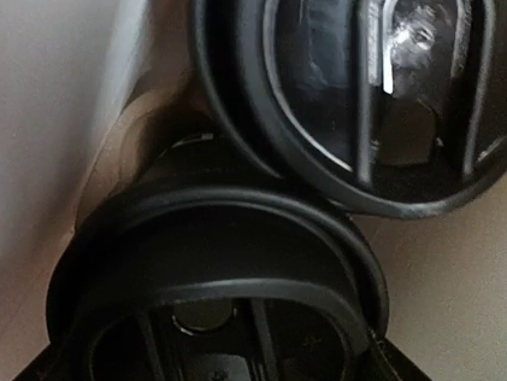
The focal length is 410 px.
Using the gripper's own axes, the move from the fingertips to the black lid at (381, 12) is 35 mm right, 78 mm up and 24 mm forward.
